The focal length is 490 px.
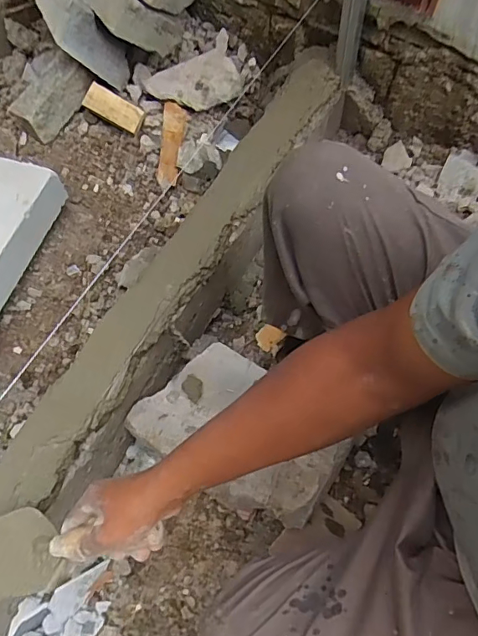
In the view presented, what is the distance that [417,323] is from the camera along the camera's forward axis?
0.319m

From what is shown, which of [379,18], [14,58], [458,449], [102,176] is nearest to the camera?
[458,449]

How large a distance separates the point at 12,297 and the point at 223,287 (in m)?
0.368

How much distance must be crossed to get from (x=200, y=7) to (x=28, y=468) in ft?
3.293

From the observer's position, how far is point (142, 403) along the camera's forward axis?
30.49 inches

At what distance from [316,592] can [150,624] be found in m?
0.308

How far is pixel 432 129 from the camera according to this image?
3.123ft

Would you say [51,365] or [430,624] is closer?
[430,624]

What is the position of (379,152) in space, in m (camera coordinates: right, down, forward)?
(0.304, -0.358, 1.033)

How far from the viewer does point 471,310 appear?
0.281 metres

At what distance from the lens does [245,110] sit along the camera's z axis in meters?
1.073

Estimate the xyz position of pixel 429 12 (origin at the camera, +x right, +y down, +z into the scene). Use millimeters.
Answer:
(307, -494, 764)

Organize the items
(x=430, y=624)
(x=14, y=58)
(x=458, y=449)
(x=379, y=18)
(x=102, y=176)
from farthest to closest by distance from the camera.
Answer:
(x=14, y=58)
(x=102, y=176)
(x=379, y=18)
(x=430, y=624)
(x=458, y=449)

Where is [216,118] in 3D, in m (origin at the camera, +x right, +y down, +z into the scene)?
(-0.051, -0.451, 1.076)

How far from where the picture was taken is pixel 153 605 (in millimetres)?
717

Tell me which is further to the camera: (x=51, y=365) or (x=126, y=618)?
(x=51, y=365)

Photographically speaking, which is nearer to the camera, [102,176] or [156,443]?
[156,443]

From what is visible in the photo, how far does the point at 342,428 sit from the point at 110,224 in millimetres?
688

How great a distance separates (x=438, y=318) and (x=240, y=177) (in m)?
0.618

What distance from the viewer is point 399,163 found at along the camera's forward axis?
3.282 ft

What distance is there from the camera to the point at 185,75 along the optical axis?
101.0 cm

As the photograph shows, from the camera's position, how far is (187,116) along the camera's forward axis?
1.042 m

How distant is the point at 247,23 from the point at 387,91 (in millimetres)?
344
